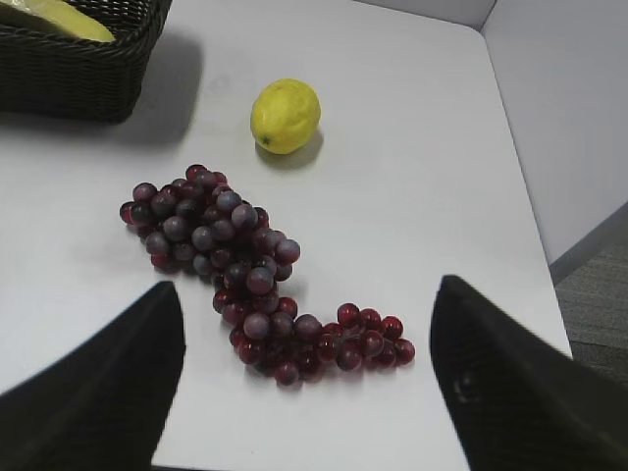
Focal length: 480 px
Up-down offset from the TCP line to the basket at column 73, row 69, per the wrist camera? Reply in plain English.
I'd say 24 millimetres up.

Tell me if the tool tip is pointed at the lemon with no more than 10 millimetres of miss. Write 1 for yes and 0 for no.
0

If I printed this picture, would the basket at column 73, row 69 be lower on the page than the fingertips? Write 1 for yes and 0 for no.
0.

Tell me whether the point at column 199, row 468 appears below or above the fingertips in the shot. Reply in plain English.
The point at column 199, row 468 appears below the fingertips in the shot.

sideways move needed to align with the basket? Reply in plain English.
I'd say 172 millimetres left.

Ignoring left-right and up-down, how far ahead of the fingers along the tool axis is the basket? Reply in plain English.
It's 280 millimetres.

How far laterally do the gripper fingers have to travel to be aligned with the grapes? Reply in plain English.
That's 40 millimetres left.

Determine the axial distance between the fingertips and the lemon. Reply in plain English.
298 millimetres.

